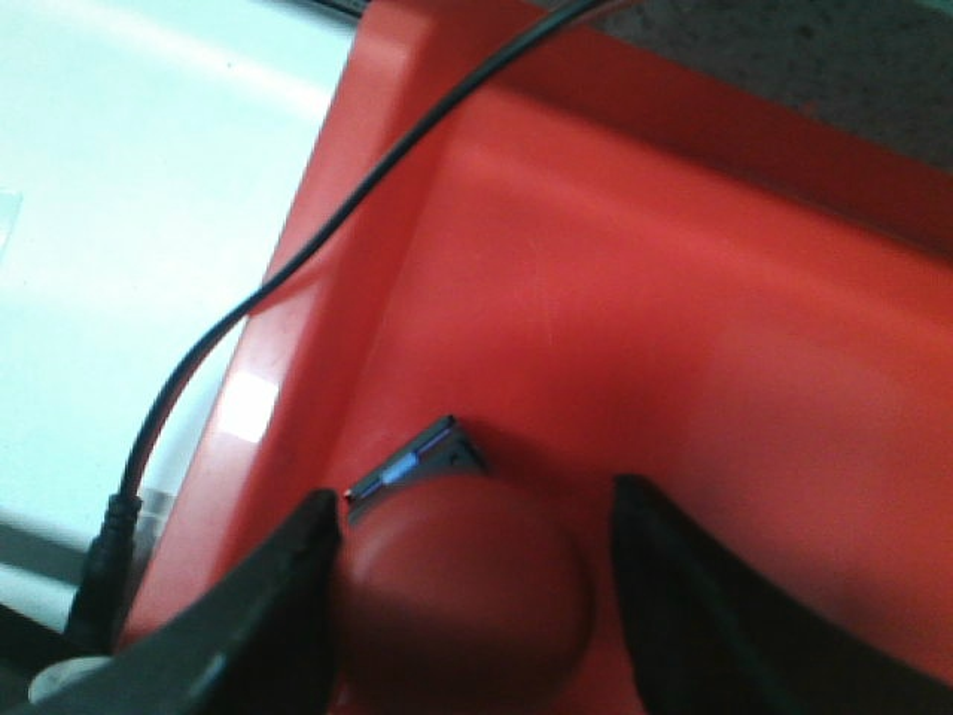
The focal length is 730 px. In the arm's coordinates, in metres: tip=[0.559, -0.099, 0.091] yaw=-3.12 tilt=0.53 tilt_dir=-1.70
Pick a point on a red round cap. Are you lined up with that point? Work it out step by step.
Red round cap: pixel (462, 607)
Where the gripper would land: (485, 540)
Gap right in the picture ≈ -0.004 m
Gap up in the picture ≈ -0.007 m
Picture right, in the arm's axes = (cos(yaw), sin(yaw)) = (cos(-3.12), sin(-3.12)) = (-1.000, -0.022)
Picture up, in the arm's axes = (-sin(yaw), cos(yaw)) = (0.022, -1.000)
Move = gap right × picture right + gap up × picture up = -0.004 × (-1.000, -0.022) + (-0.007) × (0.022, -1.000) = (0.004, 0.007) m
Goal = tip + move = (0.559, -0.099) + (0.004, 0.007) = (0.563, -0.092) m
Distance to move = √(0.004² + 0.007²) = 0.008 m
Lined up (within 0.02 m)? 0.008 < 0.02, so yes
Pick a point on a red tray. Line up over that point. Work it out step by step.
Red tray: pixel (636, 268)
Where the gripper would land: (485, 540)
Gap right in the picture ≈ 0.045 m
Gap up in the picture ≈ 0.060 m
Picture right, in the arm's axes = (cos(yaw), sin(yaw)) = (cos(-3.12), sin(-3.12)) = (-1.000, -0.022)
Picture up, in the arm's axes = (-sin(yaw), cos(yaw)) = (0.022, -1.000)
Move = gap right × picture right + gap up × picture up = 0.045 × (-1.000, -0.022) + 0.060 × (0.022, -1.000) = (-0.044, -0.061) m
Goal = tip + move = (0.559, -0.099) + (-0.044, -0.061) = (0.515, -0.160) m
Distance to move = √((-0.044)² + (-0.061)²) = 0.075 m
Lined up already (within 0.02 m)? 0.075 ≥ 0.02, so no
